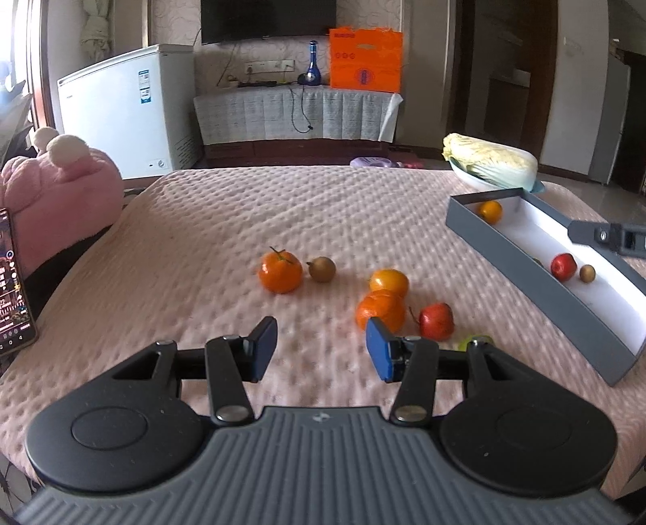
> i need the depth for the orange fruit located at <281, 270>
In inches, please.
10.3 in
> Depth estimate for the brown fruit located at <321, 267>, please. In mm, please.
279 mm
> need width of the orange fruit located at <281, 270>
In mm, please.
39 mm
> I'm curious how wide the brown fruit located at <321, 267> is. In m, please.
0.025 m
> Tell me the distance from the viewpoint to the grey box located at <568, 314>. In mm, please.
210 mm
